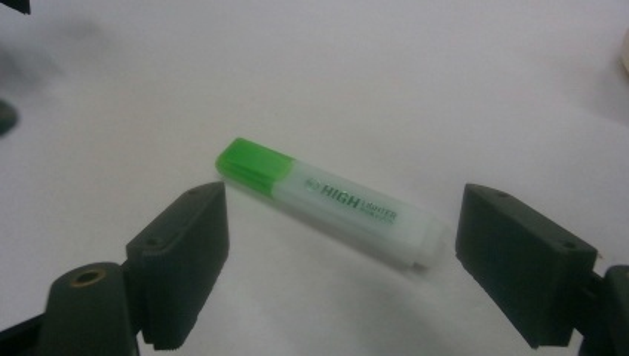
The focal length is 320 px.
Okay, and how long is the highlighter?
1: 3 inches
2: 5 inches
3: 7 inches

2

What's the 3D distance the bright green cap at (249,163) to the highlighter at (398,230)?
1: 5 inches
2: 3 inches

2

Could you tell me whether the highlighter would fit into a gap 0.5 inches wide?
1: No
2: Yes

1

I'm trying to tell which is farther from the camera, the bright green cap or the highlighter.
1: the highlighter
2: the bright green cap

2

